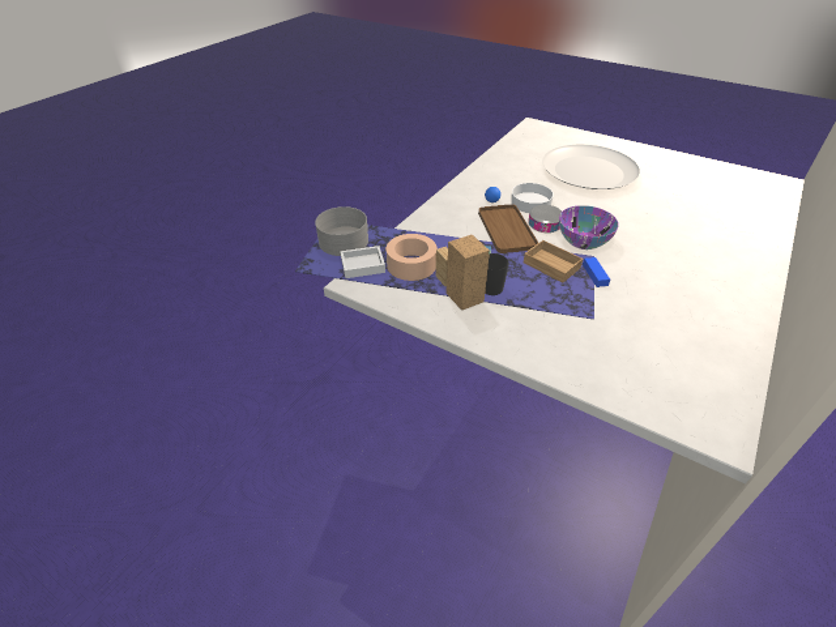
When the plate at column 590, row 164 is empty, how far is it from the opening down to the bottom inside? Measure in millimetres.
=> 20 millimetres
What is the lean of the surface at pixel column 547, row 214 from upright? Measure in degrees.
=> 89 deg
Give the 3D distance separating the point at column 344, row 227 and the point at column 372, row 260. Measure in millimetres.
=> 159 millimetres
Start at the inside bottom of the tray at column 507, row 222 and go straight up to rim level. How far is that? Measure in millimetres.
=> 11 millimetres
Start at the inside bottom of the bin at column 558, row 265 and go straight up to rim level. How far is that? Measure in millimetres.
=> 24 millimetres
